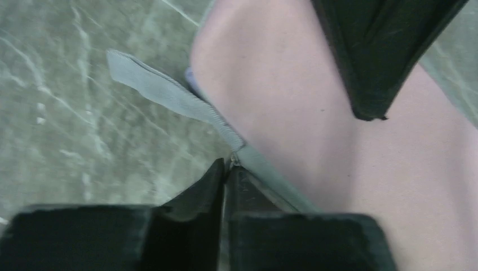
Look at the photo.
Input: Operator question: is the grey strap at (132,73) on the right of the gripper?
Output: No.
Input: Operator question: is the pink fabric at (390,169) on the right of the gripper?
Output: Yes.
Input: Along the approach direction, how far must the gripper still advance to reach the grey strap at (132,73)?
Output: 5.3 cm.
